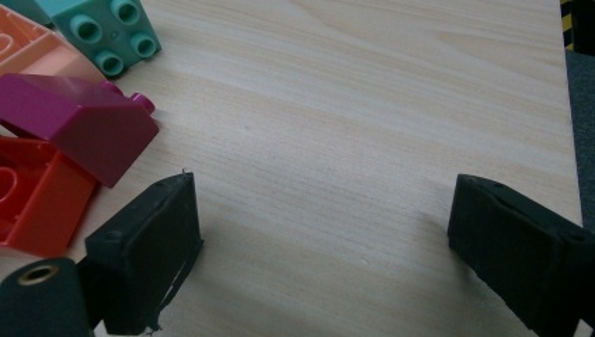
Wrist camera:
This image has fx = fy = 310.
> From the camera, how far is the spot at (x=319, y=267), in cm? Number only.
10
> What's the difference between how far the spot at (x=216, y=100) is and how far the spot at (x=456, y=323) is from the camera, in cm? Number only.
4
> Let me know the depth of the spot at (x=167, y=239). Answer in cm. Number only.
7
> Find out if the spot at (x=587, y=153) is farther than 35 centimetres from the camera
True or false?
True
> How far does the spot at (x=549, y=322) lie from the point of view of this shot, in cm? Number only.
6
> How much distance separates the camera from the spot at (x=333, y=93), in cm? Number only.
13
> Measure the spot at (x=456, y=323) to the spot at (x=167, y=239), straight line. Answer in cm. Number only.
8
